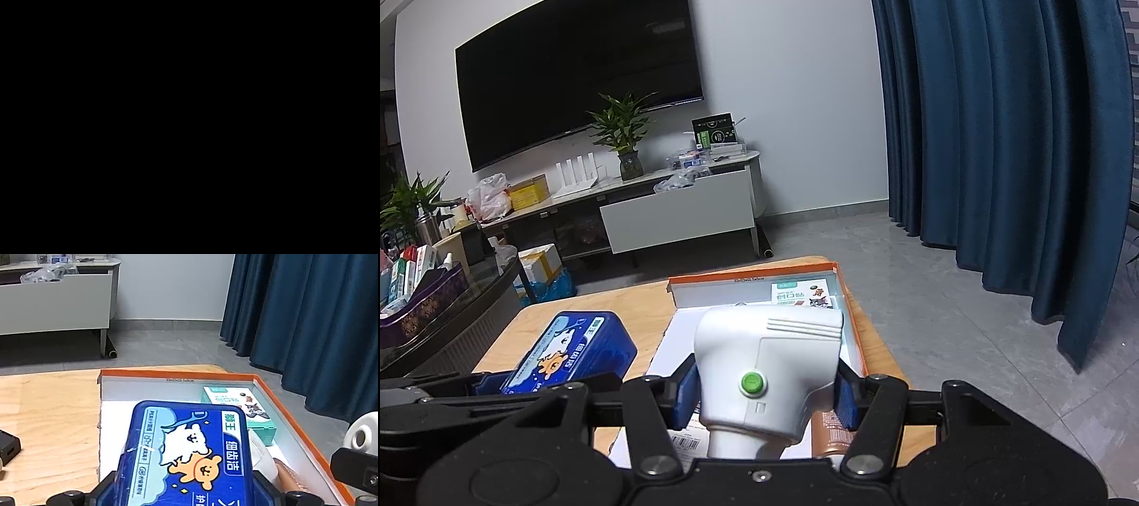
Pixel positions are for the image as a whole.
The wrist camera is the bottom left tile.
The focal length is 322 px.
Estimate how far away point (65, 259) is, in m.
1.22
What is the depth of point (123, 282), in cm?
167.1
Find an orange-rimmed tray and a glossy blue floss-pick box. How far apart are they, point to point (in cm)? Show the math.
Orange-rimmed tray: pixel (290, 435), depth ≈ 37.7 cm
Glossy blue floss-pick box: pixel (187, 485), depth ≈ 12.7 cm
Difference across the image ≈ 12.8 cm
Depth difference = 37.7 − 12.7 = 25.0 cm
Straight-line distance = √(difference across the image² + depth difference²) = √(12.8² + 25.0²) = 28.1 cm
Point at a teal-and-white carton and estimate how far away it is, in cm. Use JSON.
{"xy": [258, 410], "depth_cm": 41.4}
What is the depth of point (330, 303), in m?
1.19
